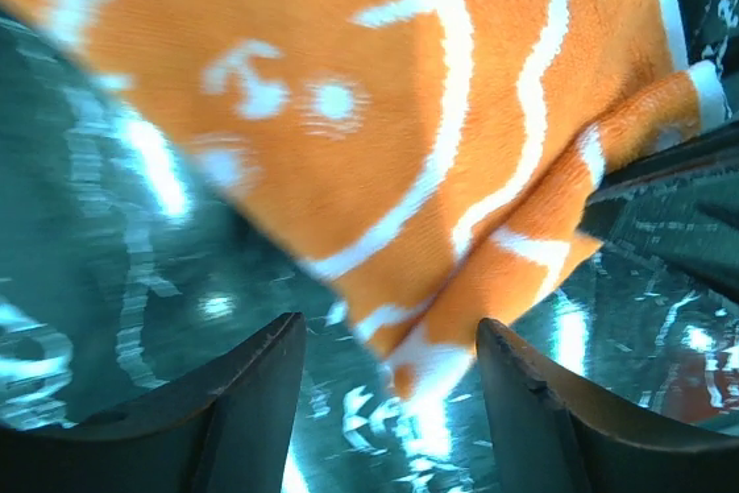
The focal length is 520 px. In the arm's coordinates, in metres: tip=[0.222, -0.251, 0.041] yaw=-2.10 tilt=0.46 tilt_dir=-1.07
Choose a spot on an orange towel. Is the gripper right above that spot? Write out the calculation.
Orange towel: pixel (414, 108)
Where the gripper would land: (379, 305)
Offset right in the image ≈ 0.009 m
Offset up in the image ≈ 0.060 m
Image right, in the arm's axes = (cos(yaw), sin(yaw)) = (cos(-2.10), sin(-2.10)) = (-0.505, -0.863)
Image up, in the arm's axes = (-sin(yaw), cos(yaw)) = (0.863, -0.505)
Move = offset right × image right + offset up × image up = 0.009 × (-0.505, -0.863) + 0.060 × (0.863, -0.505) = (0.047, -0.038) m
New position = tip + move = (0.222, -0.251) + (0.047, -0.038) = (0.269, -0.289) m
Length of the move = √(0.047² + (-0.038)²) = 0.060 m
Lined up (within 0.02 m)? 0.060 ≥ 0.02, so no
